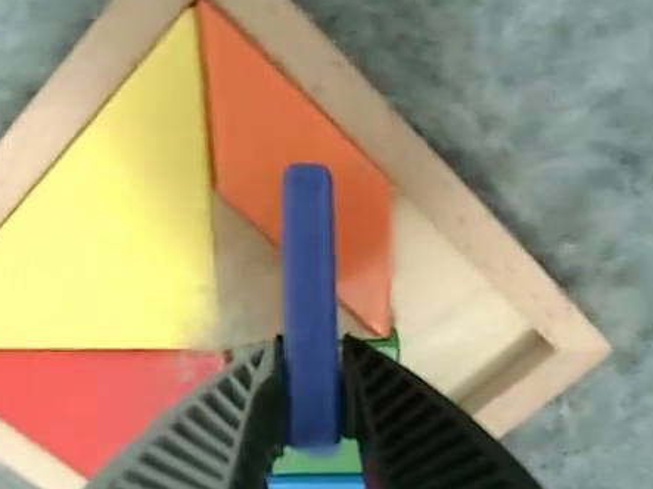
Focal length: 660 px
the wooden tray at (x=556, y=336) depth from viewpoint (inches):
6
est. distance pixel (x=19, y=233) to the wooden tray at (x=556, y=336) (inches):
4
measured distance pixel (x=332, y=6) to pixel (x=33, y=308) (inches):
3
